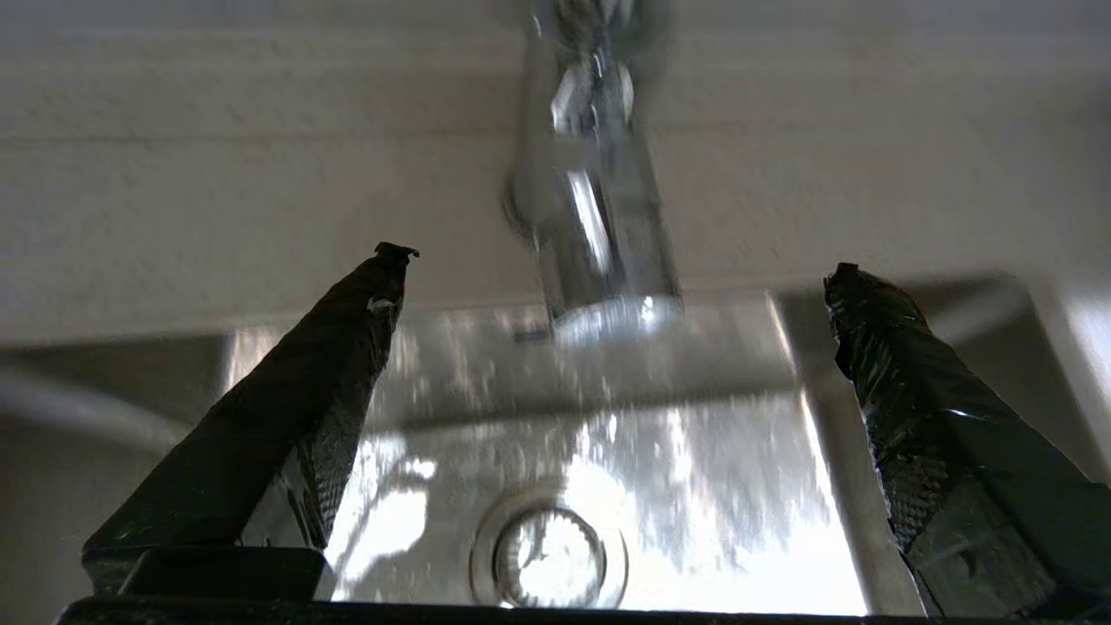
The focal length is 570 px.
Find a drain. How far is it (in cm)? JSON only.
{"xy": [549, 545], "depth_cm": 41.2}
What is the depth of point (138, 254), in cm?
24.3
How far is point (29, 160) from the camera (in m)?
0.250
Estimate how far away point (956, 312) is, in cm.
31.6
